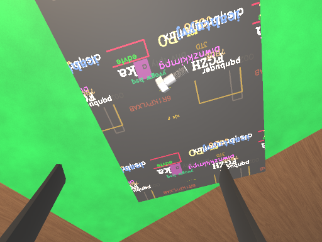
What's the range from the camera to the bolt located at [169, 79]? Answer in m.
0.159 meters
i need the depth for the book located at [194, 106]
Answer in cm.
18.3 centimeters
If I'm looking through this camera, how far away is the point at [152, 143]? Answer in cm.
20.0 centimeters
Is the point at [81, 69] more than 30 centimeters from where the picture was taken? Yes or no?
no
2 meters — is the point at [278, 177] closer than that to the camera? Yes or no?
yes
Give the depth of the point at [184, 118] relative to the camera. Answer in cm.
18.9 centimeters
